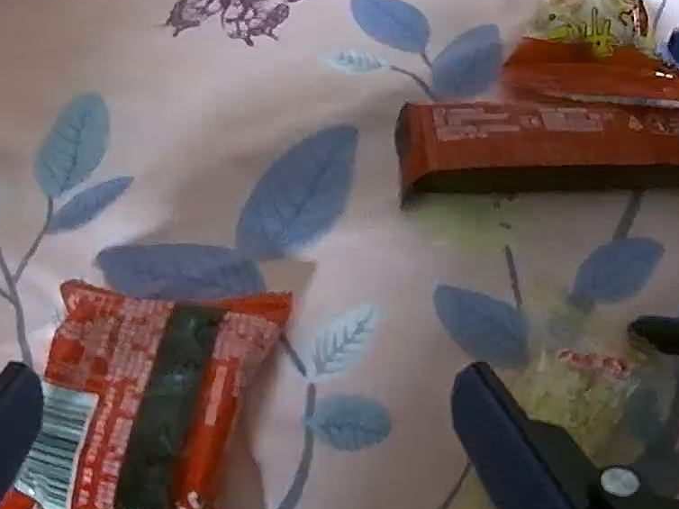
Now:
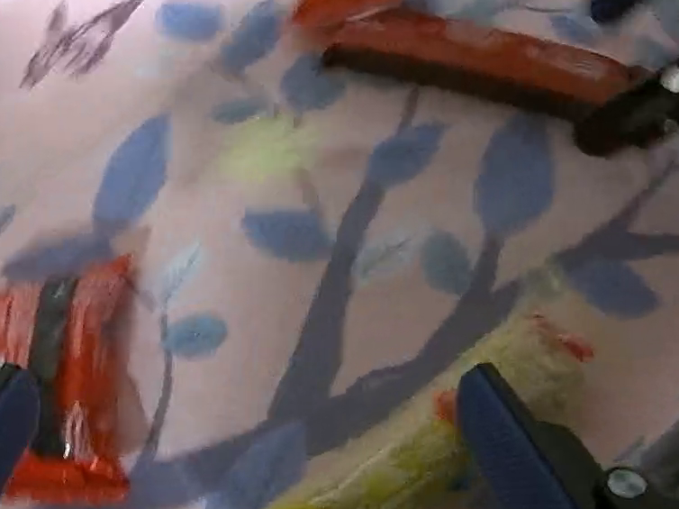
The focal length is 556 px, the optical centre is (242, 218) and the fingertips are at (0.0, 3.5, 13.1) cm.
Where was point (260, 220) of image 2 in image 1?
[455, 299]
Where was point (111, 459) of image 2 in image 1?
out of view
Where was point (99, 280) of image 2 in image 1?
[250, 329]
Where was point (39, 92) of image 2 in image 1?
[185, 43]
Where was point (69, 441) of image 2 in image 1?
out of view
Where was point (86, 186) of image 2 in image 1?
[235, 186]
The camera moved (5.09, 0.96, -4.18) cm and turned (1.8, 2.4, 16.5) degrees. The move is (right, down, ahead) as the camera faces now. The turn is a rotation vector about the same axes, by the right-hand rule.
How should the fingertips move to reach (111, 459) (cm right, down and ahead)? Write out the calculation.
Match in image 1: out of view, so can't triangulate
Estimated depth ≈ 14.9 cm
Right of the camera ≈ -3.9 cm
Down from the camera ≈ 7.1 cm
From the fingertips = (right, down, depth) − fingertips = (-3.9, 7.1, 14.9) − (0.0, 3.5, 13.1) = (-3.9, 3.6, 1.8) cm
Between the fingers? no
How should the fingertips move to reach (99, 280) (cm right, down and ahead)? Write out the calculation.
Match in image 1: (250, 329)
Lens distortion: small
Without the rotation = (250, 329) rotated by (-1.8, -2.4, -16.5) degrees = (261, 343)
Parallax in x = 261 − 99 = 162 px
Pixels from centre = 261 − 242 = 19 px
Depth = (focal length × move right − pixels from centre × move ahead) / parallax = (556 × 5.09 − 19 × (-4.18)) / 162 = (2830.04 − (-79.42)) / 162 = 2909.46 / 162 = 18.0 cm
Right of the camera ≈ -4.8 cm
Down from the camera ≈ 2.1 cm
From the fingertips = (right, down, depth) − fingertips = (-4.8, 2.1, 18.0) − (0.0, 3.5, 13.1) = (-4.8, -1.4, 4.9) cm
Between the fingers? no
